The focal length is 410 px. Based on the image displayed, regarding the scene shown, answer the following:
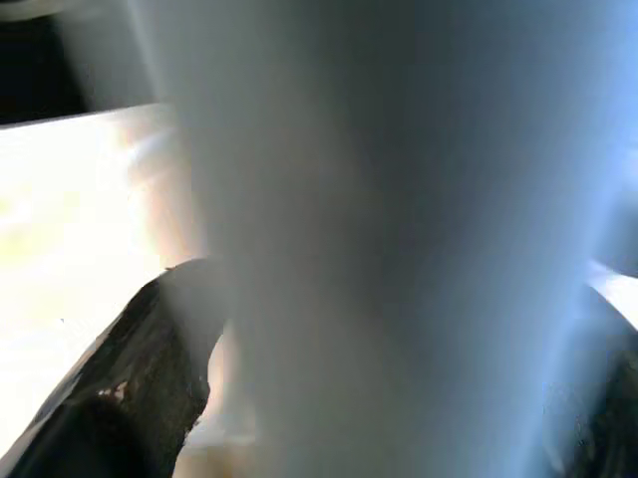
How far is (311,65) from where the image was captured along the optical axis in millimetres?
96

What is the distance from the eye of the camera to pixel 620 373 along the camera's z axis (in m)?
0.066

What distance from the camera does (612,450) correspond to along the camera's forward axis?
0.064 m

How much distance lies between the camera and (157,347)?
0.065m

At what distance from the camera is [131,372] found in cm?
5.9

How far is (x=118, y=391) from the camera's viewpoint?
56 mm

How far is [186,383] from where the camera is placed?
7.4 centimetres

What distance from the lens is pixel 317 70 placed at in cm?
9.8

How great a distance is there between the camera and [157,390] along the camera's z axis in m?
0.062
